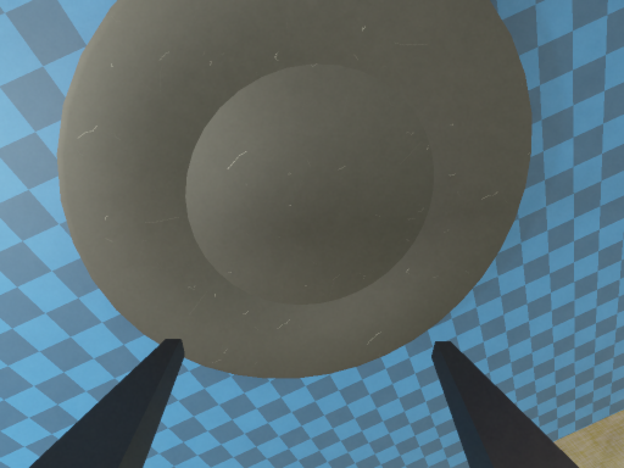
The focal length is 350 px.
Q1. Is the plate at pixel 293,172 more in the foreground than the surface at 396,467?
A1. yes

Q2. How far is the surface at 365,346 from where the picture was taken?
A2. Depth: 26.6cm.

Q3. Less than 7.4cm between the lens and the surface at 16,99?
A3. no

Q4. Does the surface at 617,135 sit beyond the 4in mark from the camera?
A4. yes

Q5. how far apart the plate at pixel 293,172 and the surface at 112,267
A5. Approximately 11.5cm.

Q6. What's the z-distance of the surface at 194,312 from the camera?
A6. Approximately 22.5cm.

